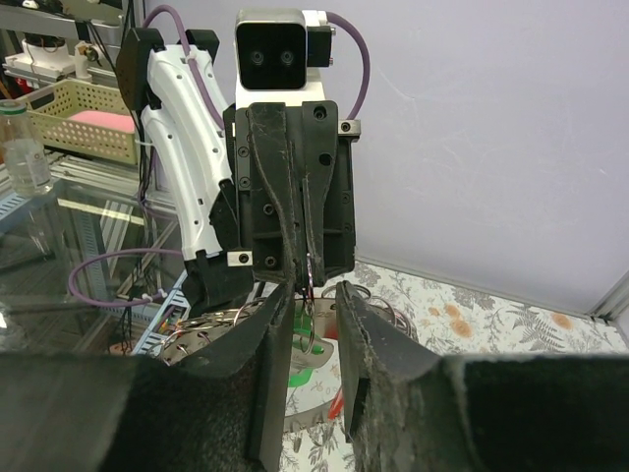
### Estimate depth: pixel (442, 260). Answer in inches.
32.3 inches.

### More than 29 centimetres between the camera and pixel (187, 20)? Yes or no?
Yes.

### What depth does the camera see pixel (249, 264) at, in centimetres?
23.3 centimetres.

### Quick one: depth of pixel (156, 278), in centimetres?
64.4 centimetres.

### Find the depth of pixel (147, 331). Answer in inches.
21.6 inches.

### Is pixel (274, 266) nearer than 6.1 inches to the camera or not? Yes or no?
No.

